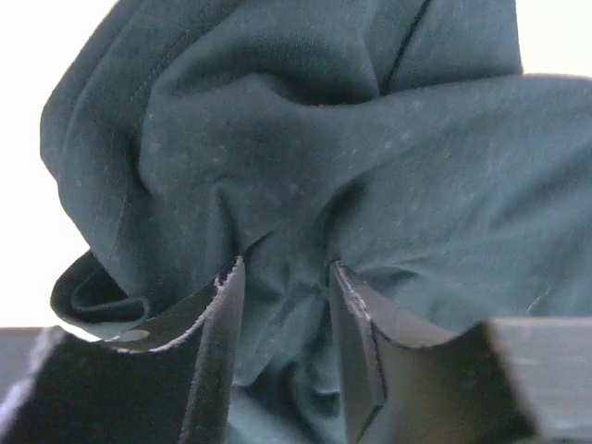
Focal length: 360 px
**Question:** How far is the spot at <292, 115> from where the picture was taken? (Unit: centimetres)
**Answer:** About 12.5 centimetres from the camera.

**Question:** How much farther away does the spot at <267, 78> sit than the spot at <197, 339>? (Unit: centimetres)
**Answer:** The spot at <267, 78> is 5.4 centimetres farther back.

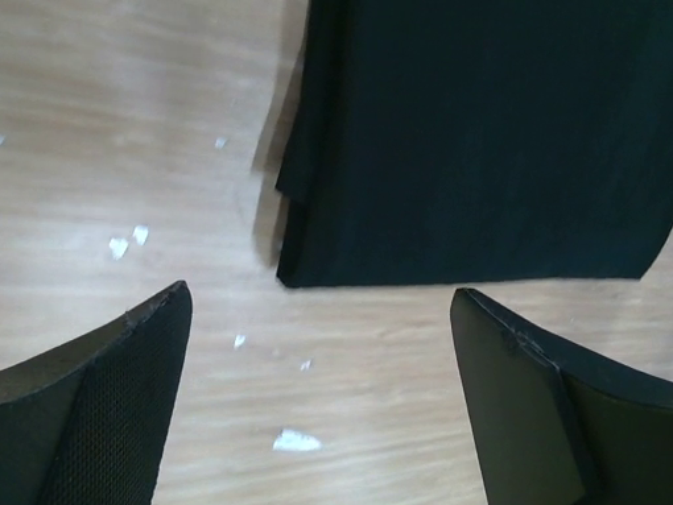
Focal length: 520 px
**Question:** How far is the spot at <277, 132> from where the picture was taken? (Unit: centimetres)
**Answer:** About 23.0 centimetres from the camera.

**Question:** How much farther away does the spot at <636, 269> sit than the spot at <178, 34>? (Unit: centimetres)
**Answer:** The spot at <636, 269> is 20.2 centimetres farther back.

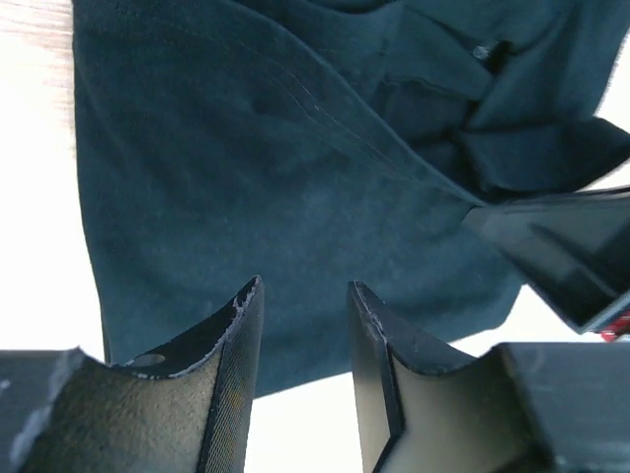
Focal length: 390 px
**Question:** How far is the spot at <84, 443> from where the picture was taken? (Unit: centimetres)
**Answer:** About 3.6 centimetres from the camera.

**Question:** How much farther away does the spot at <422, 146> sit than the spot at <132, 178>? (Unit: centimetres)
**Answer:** The spot at <422, 146> is 4.9 centimetres farther back.

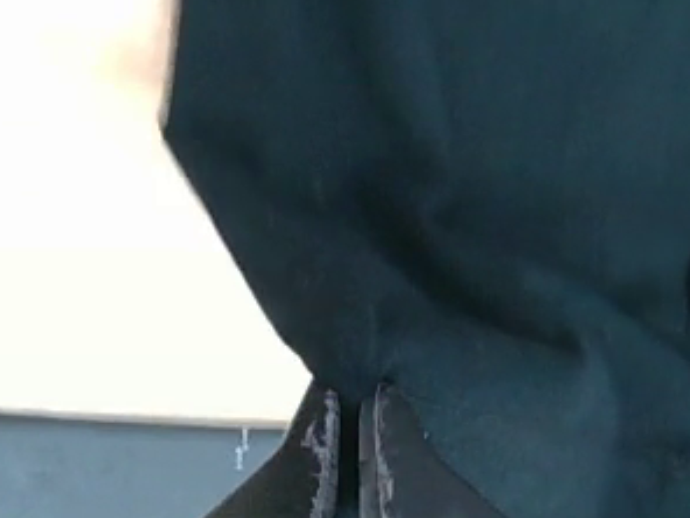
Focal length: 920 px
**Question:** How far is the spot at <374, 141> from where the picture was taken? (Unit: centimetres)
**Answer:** About 22.2 centimetres from the camera.

